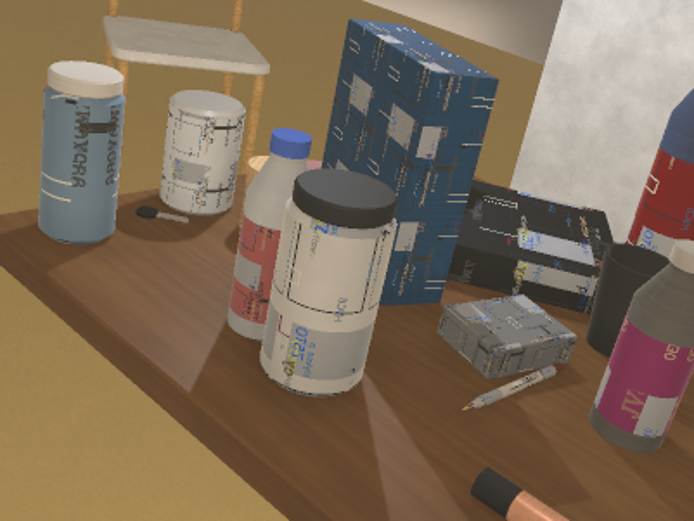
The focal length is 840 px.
- So how far away from us is the jar at x=80, y=151 in this picture (metres)? Answer in a sentence.
- From the lens, the jar at x=80, y=151 is about 0.710 metres away.
- So how far away from us is the bottle at x=656, y=352 in this picture (metres)? Answer in a sentence.
- From the lens, the bottle at x=656, y=352 is about 0.591 metres away.
- So how far away from us is the point at x=535, y=457 in this picture (metres)? Answer in a sentence.
- From the lens, the point at x=535, y=457 is about 0.598 metres away.
- So how far away from us is the point at x=411, y=122 in this picture (metres)? Answer in a sentence.
- From the lens, the point at x=411, y=122 is about 0.700 metres away.
